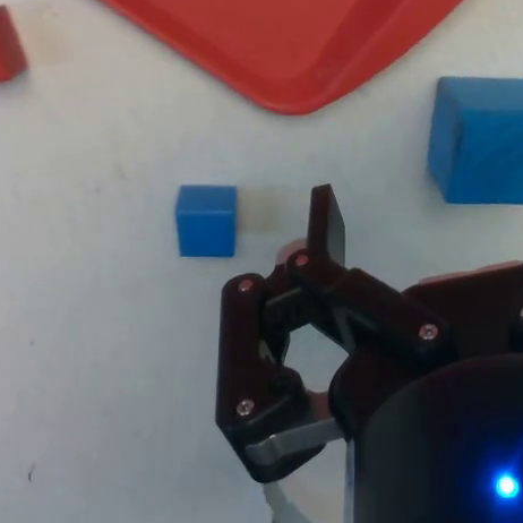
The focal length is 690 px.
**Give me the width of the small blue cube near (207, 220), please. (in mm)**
The true width of the small blue cube near (207, 220) is 31 millimetres.

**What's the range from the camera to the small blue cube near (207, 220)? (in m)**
The distance from the camera to the small blue cube near (207, 220) is 0.353 metres.

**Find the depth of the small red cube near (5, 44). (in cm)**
Looking through the camera, the small red cube near (5, 44) is about 31.1 centimetres away.

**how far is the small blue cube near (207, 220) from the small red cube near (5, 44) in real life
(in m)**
The estimated distance from the small blue cube near (207, 220) to the small red cube near (5, 44) is 0.119 metres.

